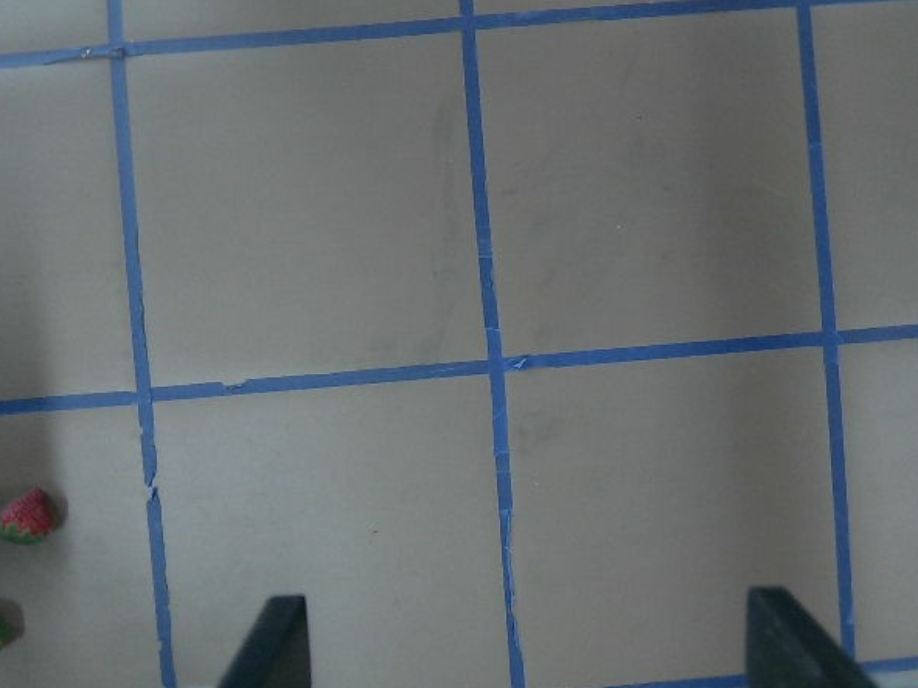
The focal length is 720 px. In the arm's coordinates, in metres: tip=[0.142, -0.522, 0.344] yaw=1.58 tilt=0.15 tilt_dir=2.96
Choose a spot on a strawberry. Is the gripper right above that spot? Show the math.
Strawberry: pixel (28, 516)
Spot straight below the gripper: (478, 453)
Offset right in the image ≈ -0.296 m
Offset up in the image ≈ -0.032 m
Image right, in the arm's axes = (cos(yaw), sin(yaw)) = (cos(1.58), sin(1.58)) = (-0.009, 1.000)
Image up, in the arm's axes = (-sin(yaw), cos(yaw)) = (-1.000, -0.009)
Move = offset right * image right + offset up * image up = -0.296 * (-0.009, 1.000) + (-0.032) * (-1.000, -0.009) = (0.035, -0.296) m
New position = tip + move = (0.142, -0.522) + (0.035, -0.296) = (0.177, -0.818) m
Length of the move = sqrt(0.035^2 + (-0.296)^2) = 0.298 m
Lined up (within 0.02 m)? 0.298 >= 0.02, so no
